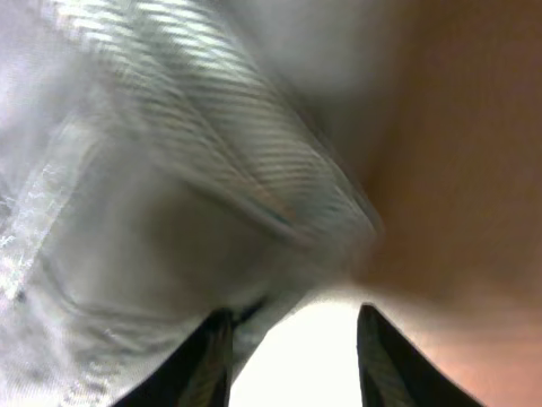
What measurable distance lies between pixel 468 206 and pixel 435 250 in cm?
1.6

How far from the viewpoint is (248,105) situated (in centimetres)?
11.3

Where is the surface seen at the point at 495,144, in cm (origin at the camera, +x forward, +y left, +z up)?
(10.4, -6.6, 1.7)

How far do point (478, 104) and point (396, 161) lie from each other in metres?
0.028

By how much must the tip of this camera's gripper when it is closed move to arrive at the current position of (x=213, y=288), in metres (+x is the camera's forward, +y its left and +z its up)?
(0.026, 0.024, 0.007)

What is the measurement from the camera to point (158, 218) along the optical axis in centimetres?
12.1

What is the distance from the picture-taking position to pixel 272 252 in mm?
117

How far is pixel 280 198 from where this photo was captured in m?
0.114

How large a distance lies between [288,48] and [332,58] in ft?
0.045

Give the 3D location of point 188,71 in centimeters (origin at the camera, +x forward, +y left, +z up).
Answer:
(11.4, 2.5, 4.1)

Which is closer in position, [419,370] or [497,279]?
[419,370]

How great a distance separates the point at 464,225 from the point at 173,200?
9.1 cm

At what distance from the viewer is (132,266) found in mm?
125

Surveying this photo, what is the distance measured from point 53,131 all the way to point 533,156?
0.151 m

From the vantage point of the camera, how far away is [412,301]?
0.366 feet

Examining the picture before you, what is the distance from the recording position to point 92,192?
0.409 feet

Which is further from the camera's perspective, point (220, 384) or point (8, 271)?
point (8, 271)

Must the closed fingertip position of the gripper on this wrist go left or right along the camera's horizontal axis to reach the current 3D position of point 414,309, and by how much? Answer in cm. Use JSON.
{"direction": "right", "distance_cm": 4.0}

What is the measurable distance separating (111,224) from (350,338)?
87mm

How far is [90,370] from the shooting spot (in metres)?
0.133

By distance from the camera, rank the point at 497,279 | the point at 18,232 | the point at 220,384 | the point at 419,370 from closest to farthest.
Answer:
the point at 419,370 → the point at 220,384 → the point at 497,279 → the point at 18,232

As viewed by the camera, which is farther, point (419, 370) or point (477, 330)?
point (477, 330)

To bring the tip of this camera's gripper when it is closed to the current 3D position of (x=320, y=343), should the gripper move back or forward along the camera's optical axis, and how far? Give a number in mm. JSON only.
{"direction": "forward", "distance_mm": 23}

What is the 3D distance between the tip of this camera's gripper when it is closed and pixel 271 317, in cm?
2.5

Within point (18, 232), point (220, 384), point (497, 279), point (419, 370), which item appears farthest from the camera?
point (18, 232)

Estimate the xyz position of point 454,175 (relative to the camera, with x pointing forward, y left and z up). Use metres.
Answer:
(0.106, -0.055, 0.008)

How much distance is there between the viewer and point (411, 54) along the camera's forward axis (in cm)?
10.5
